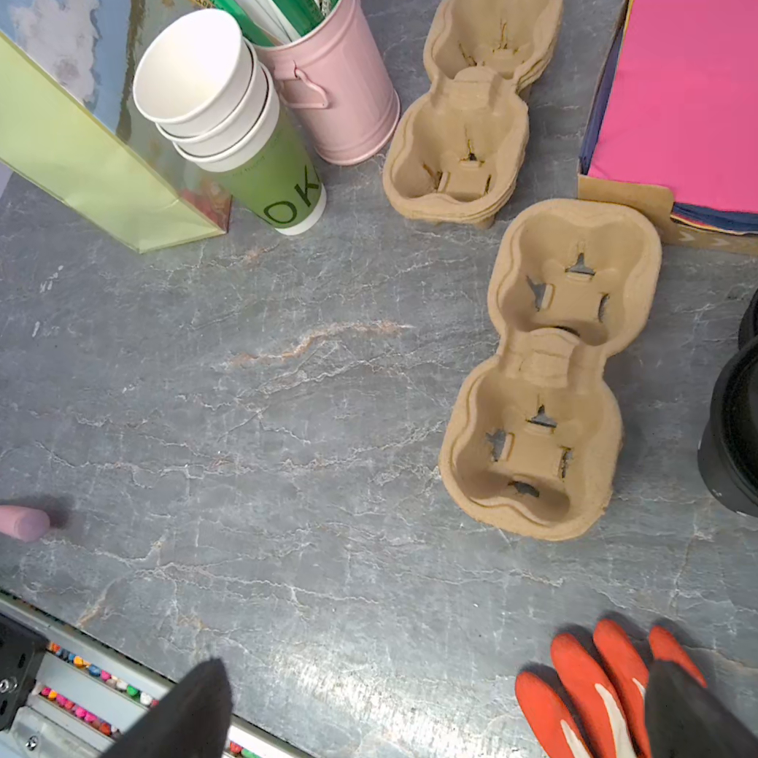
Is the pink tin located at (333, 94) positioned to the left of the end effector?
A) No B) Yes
B
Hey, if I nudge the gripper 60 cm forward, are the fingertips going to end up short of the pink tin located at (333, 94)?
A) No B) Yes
A
